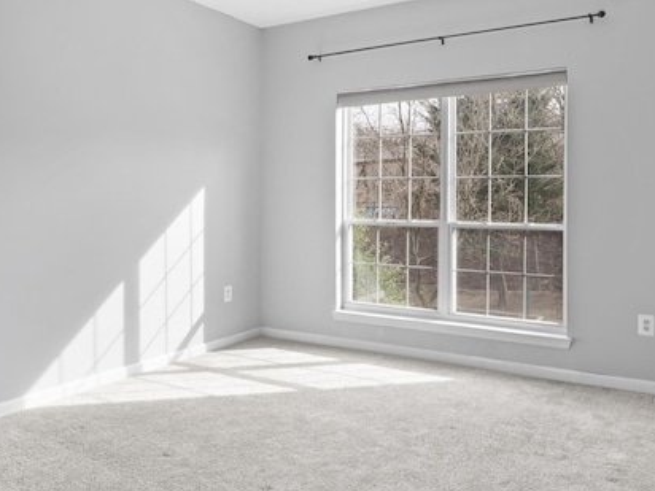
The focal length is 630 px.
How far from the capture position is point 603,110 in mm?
3675

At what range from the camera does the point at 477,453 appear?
111 inches

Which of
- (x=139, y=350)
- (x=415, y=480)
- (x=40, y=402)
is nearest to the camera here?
(x=415, y=480)

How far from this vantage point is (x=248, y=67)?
4.94 meters

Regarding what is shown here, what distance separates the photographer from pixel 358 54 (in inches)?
180

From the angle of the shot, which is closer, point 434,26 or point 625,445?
point 625,445

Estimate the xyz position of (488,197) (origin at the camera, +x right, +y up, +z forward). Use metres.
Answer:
(1.09, 0.32, 4.21)

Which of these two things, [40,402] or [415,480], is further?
[40,402]

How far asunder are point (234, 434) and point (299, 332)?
196cm

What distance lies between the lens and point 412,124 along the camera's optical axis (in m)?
4.51

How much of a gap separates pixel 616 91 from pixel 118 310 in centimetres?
330

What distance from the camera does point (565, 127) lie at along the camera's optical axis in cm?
384

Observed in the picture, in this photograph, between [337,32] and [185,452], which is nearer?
[185,452]

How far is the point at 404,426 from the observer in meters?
3.16

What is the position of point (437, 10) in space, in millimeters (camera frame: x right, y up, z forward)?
(757, 1612, 4218)

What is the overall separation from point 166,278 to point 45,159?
117 centimetres

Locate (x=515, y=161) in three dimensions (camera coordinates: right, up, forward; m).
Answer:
(1.24, 0.56, 4.09)

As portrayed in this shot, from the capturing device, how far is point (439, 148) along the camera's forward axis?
4.38 metres

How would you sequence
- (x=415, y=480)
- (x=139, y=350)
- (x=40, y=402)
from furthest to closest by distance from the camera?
(x=139, y=350), (x=40, y=402), (x=415, y=480)

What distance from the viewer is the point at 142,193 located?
411cm

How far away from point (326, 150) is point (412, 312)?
1.38m

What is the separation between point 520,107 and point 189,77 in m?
2.27

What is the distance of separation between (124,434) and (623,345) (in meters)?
2.81
